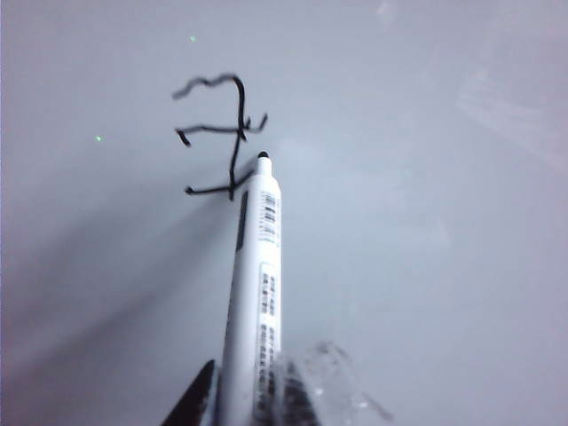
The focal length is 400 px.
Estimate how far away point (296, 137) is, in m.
0.172
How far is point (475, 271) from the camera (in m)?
0.187
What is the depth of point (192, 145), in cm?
17.9
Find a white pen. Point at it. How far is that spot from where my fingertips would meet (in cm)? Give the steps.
Where the fingertips would meet: pixel (251, 368), depth ≈ 9.6 cm
White pen: pixel (247, 385), depth ≈ 9.2 cm
Ahead = object depth - fingertip depth = 9.2 - 9.6 = -0.4 cm
Right of the fingertips ≈ -0.1 cm
Down from the fingertips ≈ 0.2 cm
Total distance = √(ahead² + right² + down²) = √((-0.4)² + (-0.1)² + 0.2²) = 0.5 cm
